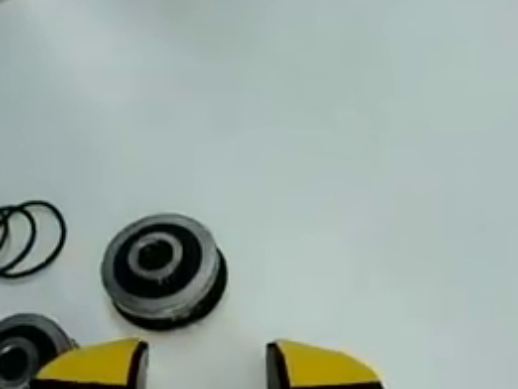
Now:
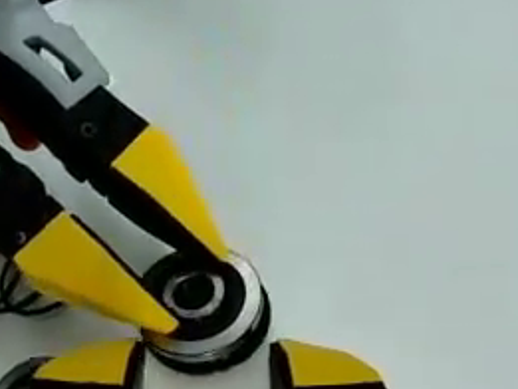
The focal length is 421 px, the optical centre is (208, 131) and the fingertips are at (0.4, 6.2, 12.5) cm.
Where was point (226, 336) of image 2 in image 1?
[184, 294]
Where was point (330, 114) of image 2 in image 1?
[306, 92]
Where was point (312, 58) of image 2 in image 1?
[292, 39]
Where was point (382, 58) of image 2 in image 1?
[359, 40]
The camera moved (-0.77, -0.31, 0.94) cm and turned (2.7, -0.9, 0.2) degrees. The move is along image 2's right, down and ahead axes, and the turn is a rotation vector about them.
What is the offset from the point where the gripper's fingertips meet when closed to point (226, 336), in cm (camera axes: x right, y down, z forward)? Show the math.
Same point in image 1: (184, 294)
Lens distortion: too large to triangulate
Depth ≈ 11.3 cm
Right of the camera ≈ 0.5 cm
Down from the camera ≈ 6.0 cm
From the fingertips = (right, down, depth) − fingertips = (0.5, 6.0, 11.3) − (0.4, 6.2, 12.5) = (0.1, -0.2, -1.2) cm
Between the fingers? yes
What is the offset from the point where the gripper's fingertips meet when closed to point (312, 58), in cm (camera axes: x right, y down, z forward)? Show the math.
Same point in image 1: (292, 39)
Lens distortion: too large to triangulate
Depth ≈ 27.0 cm
Right of the camera ≈ 6.9 cm
Down from the camera ≈ -4.9 cm
From the fingertips = (right, down, depth) − fingertips = (6.9, -4.9, 27.0) − (0.4, 6.2, 12.5) = (6.5, -11.1, 14.5) cm
Between the fingers? no
